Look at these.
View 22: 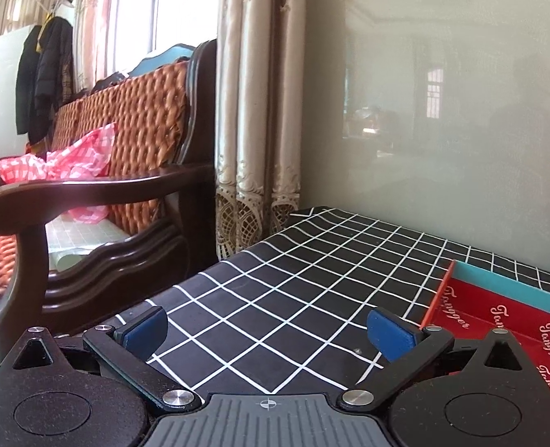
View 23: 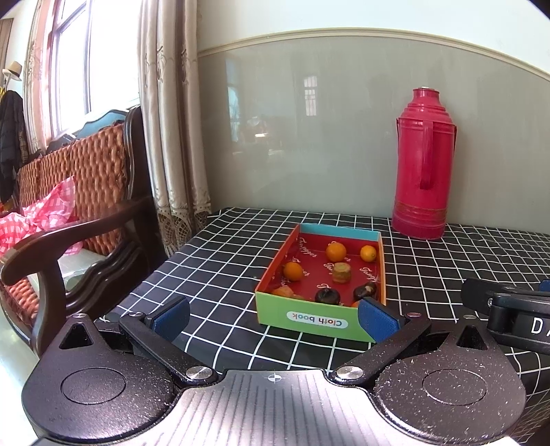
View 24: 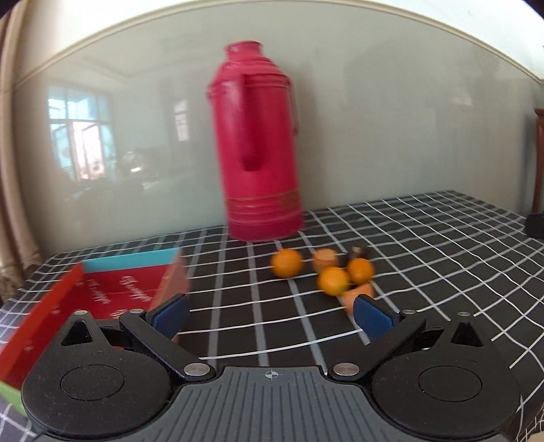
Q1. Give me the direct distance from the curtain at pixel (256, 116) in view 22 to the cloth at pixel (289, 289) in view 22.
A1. Between the curtain at pixel (256, 116) in view 22 and the cloth at pixel (289, 289) in view 22, the distance is 34.6cm.

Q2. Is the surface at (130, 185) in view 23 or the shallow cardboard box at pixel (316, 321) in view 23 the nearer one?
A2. Looking at the surface at (130, 185) in view 23 and the shallow cardboard box at pixel (316, 321) in view 23, the camera sits closer to the shallow cardboard box at pixel (316, 321) in view 23.

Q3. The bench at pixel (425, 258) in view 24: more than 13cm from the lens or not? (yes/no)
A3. yes

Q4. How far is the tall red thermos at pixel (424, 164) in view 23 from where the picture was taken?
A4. The picture puts the tall red thermos at pixel (424, 164) in view 23 at a depth of 45.5cm.

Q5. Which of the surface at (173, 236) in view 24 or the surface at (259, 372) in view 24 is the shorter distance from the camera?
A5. Of the two, the surface at (173, 236) in view 24 and the surface at (259, 372) in view 24, the one nearest the camera is the surface at (259, 372) in view 24.

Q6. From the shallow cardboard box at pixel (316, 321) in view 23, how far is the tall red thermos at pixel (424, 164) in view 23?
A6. From the shallow cardboard box at pixel (316, 321) in view 23 to the tall red thermos at pixel (424, 164) in view 23 it is 39.6cm.

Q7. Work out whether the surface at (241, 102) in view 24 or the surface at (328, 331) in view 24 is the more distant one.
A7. Of the surface at (241, 102) in view 24 and the surface at (328, 331) in view 24, the one with the larger depth is the surface at (241, 102) in view 24.

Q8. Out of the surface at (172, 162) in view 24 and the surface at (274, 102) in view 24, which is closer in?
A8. Looking at the surface at (172, 162) in view 24 and the surface at (274, 102) in view 24, what sits nearer the lens is the surface at (274, 102) in view 24.

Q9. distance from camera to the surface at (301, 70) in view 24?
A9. In camera coordinates, the surface at (301, 70) in view 24 has a depth of 46.5cm.

